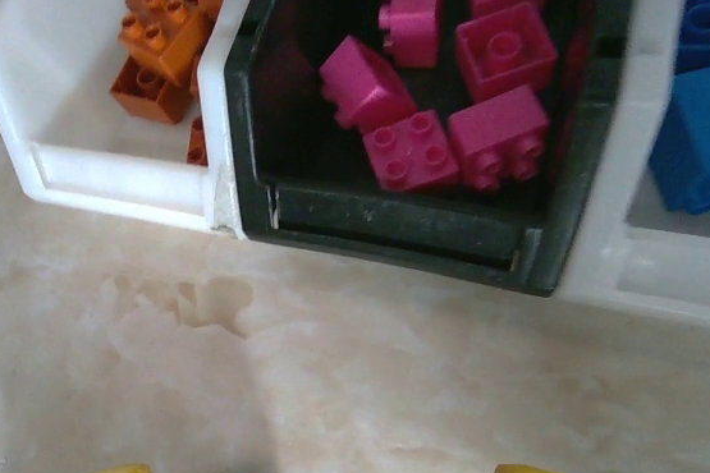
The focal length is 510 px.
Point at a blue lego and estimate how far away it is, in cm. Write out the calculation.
Position in the image: (691, 157)
Edges: (689, 73), (689, 212)
Apparent size = 212 - 73 = 139 px
Physical size ~ 4.8 cm
Distance = focal length * physical size / apparent size = 510 * 4.8 / 139 = 17.6 cm
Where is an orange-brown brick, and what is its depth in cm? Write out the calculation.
Position in the image: (147, 96)
Edges: (117, 78), (183, 114)
Apparent size = sqrt((183 - 117)**2 + (114 - 78)**2) = 75 px
Physical size ~ 3.7 cm
Distance = focal length * physical size / apparent size = 510 * 3.7 / 75 = 25.2 cm
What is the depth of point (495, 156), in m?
0.186
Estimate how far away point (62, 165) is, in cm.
22.6
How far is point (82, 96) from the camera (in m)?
0.251
